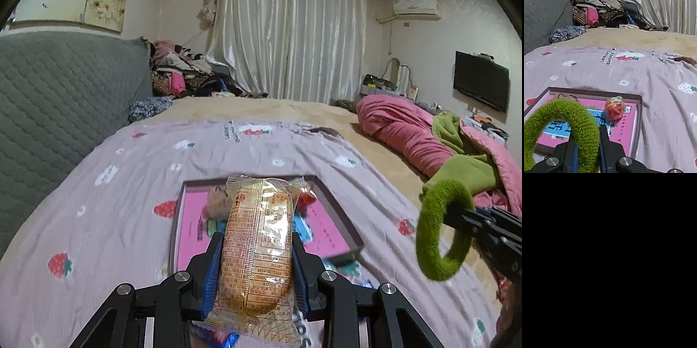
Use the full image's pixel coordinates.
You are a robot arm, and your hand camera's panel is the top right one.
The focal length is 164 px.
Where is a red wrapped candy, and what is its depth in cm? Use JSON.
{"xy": [614, 108], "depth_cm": 38.6}
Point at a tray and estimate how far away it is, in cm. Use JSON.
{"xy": [636, 136], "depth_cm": 34.6}
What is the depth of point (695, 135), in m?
0.316
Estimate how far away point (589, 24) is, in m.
1.718
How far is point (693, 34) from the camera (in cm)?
214.6
